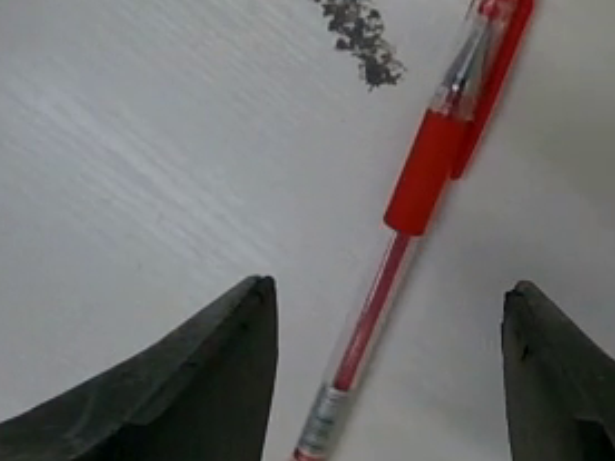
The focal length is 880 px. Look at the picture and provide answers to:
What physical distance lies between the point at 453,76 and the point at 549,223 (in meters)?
0.042

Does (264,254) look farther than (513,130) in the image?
Yes

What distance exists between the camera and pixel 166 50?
21.2 centimetres

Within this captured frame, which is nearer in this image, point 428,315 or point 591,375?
point 591,375

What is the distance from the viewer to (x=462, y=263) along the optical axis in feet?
0.686

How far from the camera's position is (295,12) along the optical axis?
200 millimetres

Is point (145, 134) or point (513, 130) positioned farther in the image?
point (145, 134)

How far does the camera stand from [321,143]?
0.209 meters

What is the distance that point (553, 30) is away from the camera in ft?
0.607

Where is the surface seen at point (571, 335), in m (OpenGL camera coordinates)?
(0.035, -0.014, -0.114)

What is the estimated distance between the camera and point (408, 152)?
0.203 meters

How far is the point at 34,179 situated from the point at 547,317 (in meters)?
0.154

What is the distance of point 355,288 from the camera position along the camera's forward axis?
0.718 ft

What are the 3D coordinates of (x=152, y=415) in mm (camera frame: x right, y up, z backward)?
(-15, -19, -92)

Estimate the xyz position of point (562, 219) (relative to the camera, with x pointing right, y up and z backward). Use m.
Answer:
(0.060, 0.003, -0.199)

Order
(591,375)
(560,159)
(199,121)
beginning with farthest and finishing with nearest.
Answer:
(199,121) → (560,159) → (591,375)

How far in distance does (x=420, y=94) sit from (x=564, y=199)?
0.041 meters

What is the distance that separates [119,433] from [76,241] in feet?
0.511

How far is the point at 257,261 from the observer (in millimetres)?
224

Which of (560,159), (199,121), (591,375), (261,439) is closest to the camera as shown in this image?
(591,375)

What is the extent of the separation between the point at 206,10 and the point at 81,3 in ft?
0.102

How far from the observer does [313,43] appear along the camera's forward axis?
0.660ft

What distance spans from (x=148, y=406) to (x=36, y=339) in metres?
0.166
